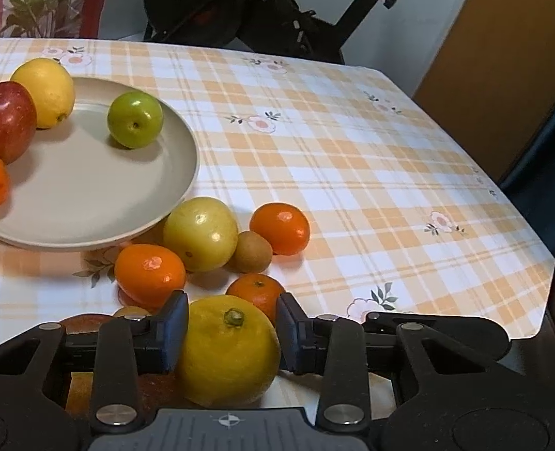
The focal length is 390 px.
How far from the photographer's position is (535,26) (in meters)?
0.63

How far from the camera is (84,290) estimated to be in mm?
207

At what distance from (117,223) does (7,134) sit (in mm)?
98

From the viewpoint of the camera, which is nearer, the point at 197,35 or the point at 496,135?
the point at 496,135

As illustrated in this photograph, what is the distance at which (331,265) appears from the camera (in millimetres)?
294

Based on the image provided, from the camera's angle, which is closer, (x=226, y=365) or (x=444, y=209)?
(x=226, y=365)

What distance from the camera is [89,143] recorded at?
0.28 meters

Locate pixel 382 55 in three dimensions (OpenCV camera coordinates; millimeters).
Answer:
(427, -655, 1372)

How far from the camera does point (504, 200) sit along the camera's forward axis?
500mm

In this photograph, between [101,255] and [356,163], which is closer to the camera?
[101,255]

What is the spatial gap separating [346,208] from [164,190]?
162mm

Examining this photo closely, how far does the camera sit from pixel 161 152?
303 mm

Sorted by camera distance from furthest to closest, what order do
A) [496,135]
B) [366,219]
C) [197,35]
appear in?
[197,35] → [496,135] → [366,219]

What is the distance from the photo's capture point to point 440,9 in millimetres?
1175

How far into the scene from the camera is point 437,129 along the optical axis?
570 mm

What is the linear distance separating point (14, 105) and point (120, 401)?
22.8 cm

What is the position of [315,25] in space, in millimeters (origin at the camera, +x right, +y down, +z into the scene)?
(136, -631, 1111)

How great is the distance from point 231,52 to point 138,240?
36.6 centimetres

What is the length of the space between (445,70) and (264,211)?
2.495 feet

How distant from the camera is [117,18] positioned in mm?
1358

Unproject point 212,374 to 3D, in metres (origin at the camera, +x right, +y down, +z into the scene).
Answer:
(-0.024, 0.057, 0.139)

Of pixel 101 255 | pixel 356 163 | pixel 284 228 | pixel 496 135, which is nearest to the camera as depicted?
pixel 101 255

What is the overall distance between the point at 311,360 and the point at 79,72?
0.39m
